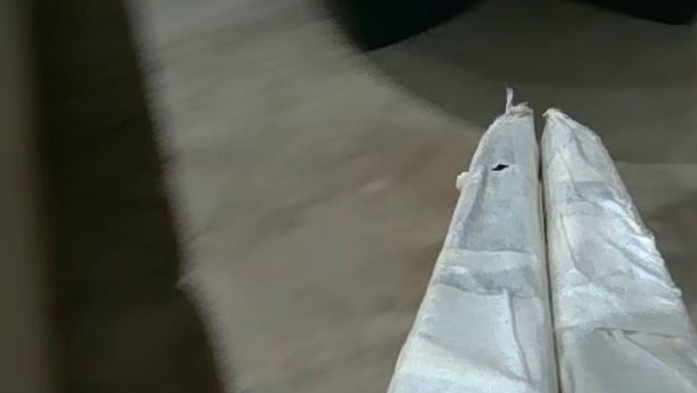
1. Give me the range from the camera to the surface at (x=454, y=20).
46 inches.
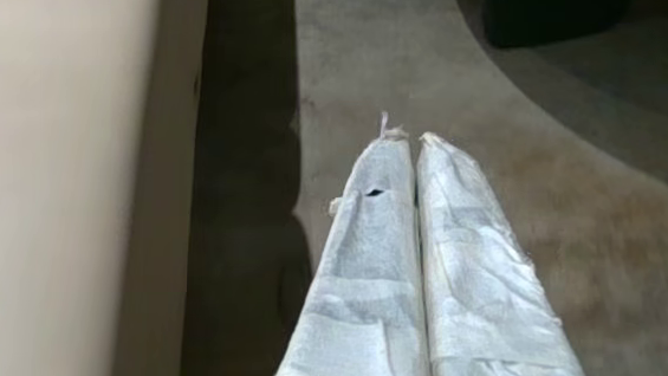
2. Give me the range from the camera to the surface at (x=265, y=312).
34 inches.
